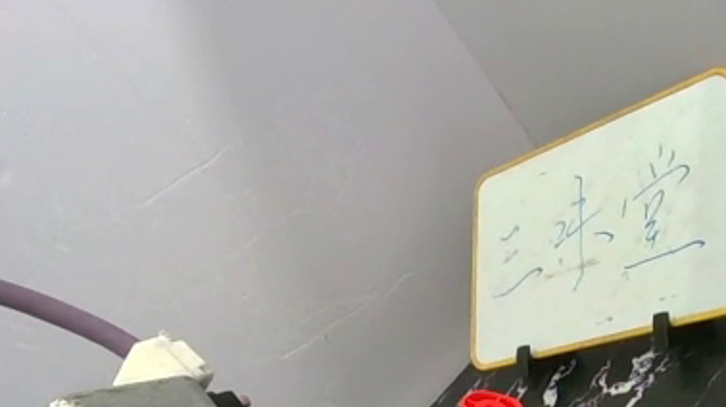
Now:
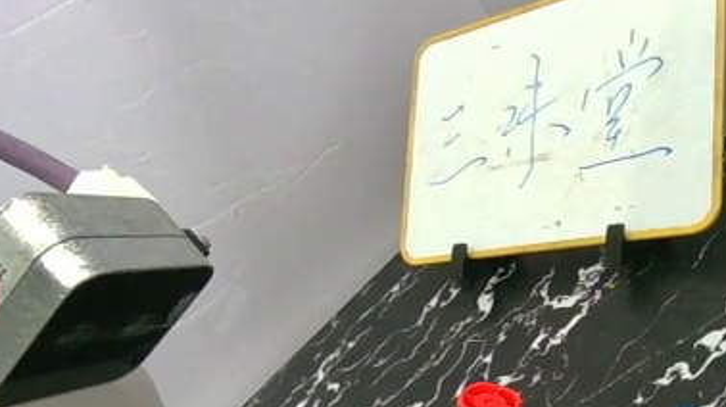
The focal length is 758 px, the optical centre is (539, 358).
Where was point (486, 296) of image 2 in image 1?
[551, 391]
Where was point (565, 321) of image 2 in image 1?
[623, 405]
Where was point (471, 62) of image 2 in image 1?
[523, 188]
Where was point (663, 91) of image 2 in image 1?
[692, 192]
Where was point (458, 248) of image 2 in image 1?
[521, 350]
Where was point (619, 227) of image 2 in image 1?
[664, 315]
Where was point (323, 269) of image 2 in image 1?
[403, 383]
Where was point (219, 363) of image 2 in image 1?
out of view
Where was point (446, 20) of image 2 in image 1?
[500, 157]
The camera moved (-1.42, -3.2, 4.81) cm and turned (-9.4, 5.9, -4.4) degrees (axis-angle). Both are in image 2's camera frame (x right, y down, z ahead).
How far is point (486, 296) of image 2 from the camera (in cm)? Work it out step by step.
In image 1: (551, 391)
Lens distortion: small
With the camera's turn undone = (551, 391) rotated by (9.4, -5.9, 4.4) degrees = (475, 264)
Disparity in y = 264 − 296 = -32 px
Pixels from centre = 264 − 358 = -94 px
Depth = (focal length × move down − pixels from centre × move ahead) ÷ disparity = (758 × (-3.2) − (-94) × 4.81) ÷ (-32) = (-2425.6 − (-452.14)) ÷ (-32) = -1973.46 ÷ (-32) = 61.7 cm
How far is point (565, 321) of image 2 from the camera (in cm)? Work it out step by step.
In image 1: (623, 405)
Lens distortion: small
With the camera's turn undone = (623, 405) rotated by (9.4, -5.9, 4.4) degrees = (546, 284)
Disparity in y = 284 − 321 = -37 px
Pixels from centre = 284 − 358 = -74 px
Depth = (focal length × move down − pixels from centre × move ahead) ÷ disparity = (758 × (-3.2) − (-74) × 4.81) ÷ (-37) = (-2425.6 − (-355.94)) ÷ (-37) = -2069.66 ÷ (-37) = 55.9 cm
